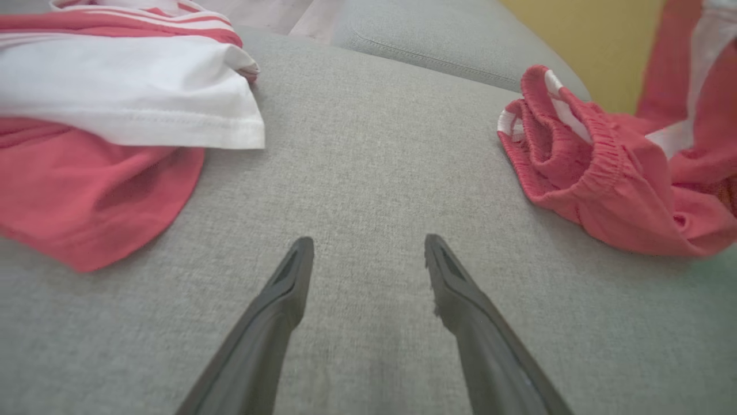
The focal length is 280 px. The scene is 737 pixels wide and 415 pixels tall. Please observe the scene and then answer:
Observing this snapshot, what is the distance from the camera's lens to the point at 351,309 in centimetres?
12.7

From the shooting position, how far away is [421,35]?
1.647ft

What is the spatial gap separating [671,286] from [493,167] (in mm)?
138

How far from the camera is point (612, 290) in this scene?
0.532 ft

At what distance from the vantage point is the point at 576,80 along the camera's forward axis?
1.949 ft

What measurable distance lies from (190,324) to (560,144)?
224 mm

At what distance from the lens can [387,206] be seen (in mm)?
165

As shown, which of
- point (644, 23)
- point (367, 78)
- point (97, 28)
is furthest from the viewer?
point (644, 23)

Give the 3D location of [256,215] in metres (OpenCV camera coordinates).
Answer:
(-0.058, -0.002, 0.145)

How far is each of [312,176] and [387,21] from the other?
486 mm

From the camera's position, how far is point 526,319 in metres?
0.141

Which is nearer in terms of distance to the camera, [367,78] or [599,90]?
[367,78]

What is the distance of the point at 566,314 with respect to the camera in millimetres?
146

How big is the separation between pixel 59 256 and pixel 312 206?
0.107 m

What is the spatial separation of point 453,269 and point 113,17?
9.78 inches

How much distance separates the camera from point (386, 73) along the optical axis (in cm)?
29.1

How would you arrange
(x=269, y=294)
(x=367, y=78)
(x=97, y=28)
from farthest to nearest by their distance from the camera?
(x=367, y=78) > (x=97, y=28) > (x=269, y=294)

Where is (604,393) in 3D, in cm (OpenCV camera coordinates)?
(11.2, 8.3, 12.8)

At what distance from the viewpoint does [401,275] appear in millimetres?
141

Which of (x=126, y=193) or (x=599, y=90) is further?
(x=599, y=90)

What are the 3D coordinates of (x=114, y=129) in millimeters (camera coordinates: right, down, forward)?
(-112, -40, 119)

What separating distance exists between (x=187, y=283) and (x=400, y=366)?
0.097 meters

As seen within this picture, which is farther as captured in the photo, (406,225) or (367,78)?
(367,78)
